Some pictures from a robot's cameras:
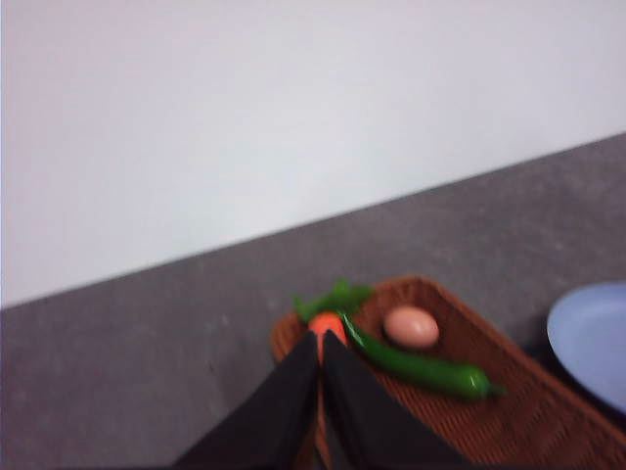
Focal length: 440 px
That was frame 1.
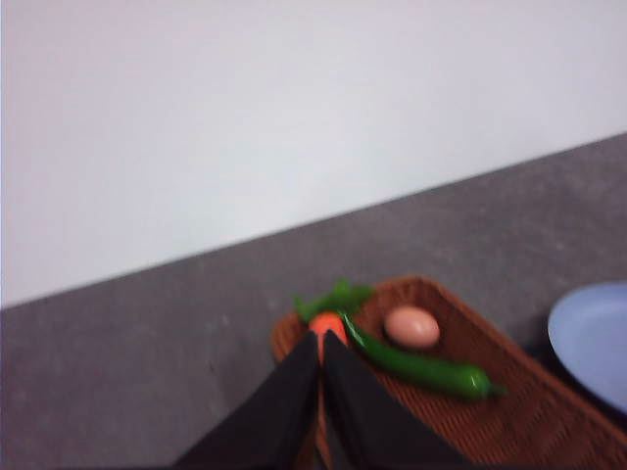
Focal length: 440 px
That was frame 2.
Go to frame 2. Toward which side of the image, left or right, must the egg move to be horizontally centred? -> left
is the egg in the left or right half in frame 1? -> right
